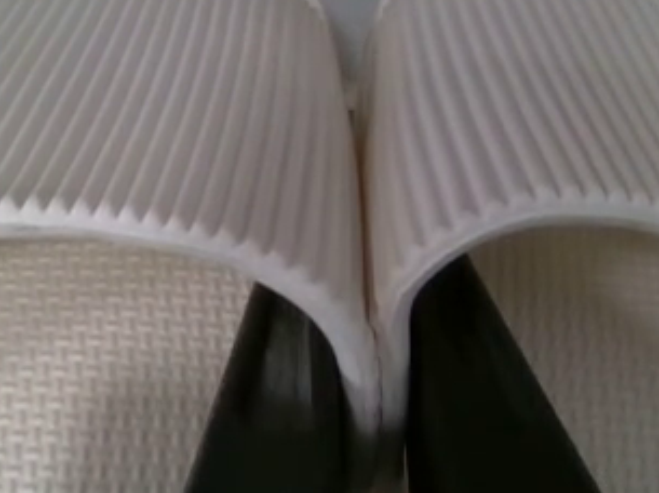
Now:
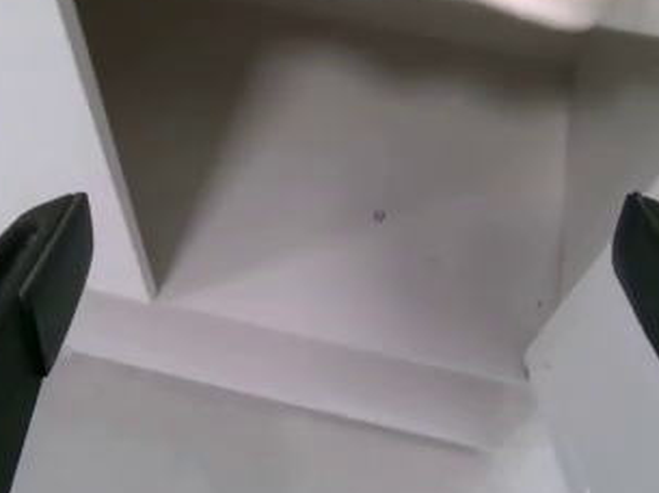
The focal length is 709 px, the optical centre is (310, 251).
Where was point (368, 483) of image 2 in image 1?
out of view
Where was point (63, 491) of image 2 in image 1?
out of view
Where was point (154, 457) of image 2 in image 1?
out of view
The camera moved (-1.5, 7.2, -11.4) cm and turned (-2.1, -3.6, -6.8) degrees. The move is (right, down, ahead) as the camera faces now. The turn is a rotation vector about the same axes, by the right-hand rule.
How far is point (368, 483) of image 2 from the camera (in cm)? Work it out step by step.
In image 1: out of view, so can't triangulate
Depth ≈ 57.3 cm
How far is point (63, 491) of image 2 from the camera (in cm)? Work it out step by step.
In image 1: out of view, so can't triangulate
Depth ≈ 57.5 cm
